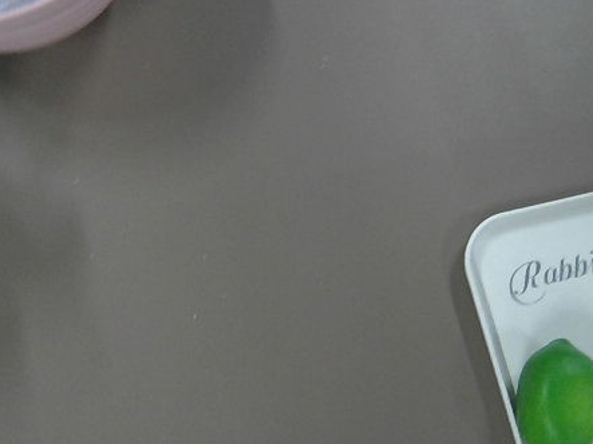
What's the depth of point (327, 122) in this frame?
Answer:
About 444 millimeters.
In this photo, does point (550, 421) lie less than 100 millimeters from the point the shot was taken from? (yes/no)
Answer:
no
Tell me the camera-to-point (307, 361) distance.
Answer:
Looks like 404 millimeters.
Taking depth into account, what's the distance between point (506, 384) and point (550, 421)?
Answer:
~44 millimeters
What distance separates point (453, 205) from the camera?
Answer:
I'd say 432 millimeters.
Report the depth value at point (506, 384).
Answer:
The camera is 402 millimeters from point (506, 384).
